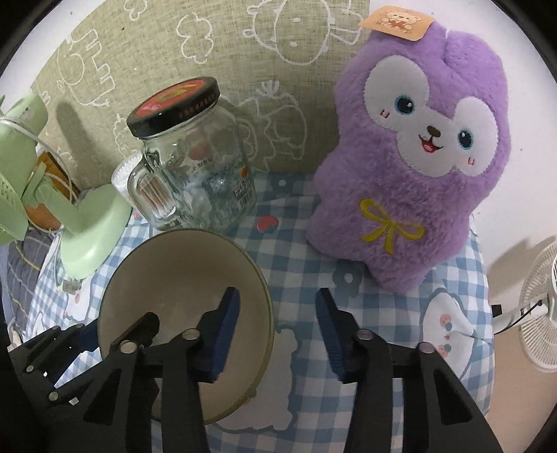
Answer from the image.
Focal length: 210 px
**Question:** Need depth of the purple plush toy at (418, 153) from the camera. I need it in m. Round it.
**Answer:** about 0.09 metres

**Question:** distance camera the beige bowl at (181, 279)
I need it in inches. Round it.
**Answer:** about 6 inches

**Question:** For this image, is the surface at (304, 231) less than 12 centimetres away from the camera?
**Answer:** no

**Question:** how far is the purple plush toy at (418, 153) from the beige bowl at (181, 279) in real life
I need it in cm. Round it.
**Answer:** about 17 centimetres

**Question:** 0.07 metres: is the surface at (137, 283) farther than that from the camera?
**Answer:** yes

